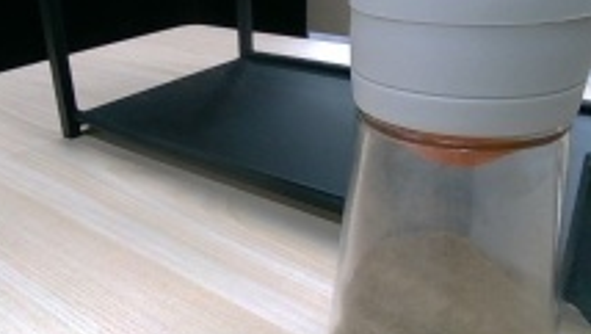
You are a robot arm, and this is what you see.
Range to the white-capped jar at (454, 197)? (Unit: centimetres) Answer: 15.9 cm
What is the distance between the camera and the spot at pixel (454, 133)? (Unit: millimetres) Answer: 151 mm
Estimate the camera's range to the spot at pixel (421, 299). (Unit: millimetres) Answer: 170 mm
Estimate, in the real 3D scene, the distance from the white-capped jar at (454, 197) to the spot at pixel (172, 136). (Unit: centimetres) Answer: 24.2 cm
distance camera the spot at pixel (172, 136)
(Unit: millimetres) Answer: 370 mm
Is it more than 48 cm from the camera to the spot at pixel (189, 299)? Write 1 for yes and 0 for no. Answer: 0
